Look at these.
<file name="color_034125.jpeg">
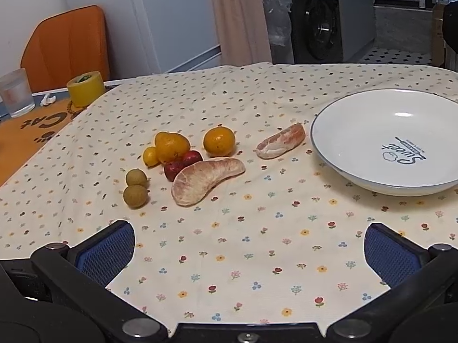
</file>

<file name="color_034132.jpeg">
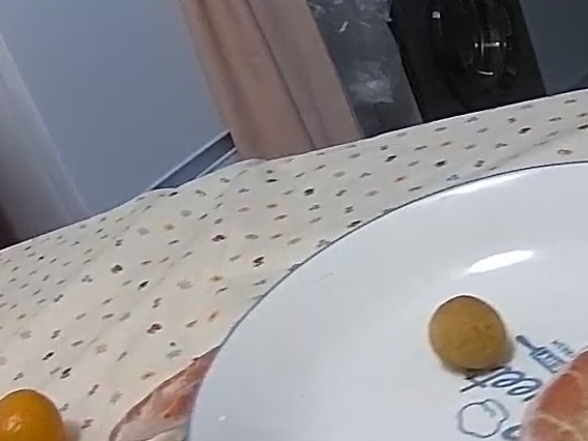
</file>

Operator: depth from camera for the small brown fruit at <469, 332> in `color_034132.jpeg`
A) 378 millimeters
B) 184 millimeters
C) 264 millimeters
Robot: C) 264 millimeters
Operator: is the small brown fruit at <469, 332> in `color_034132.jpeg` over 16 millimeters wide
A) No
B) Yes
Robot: B) Yes
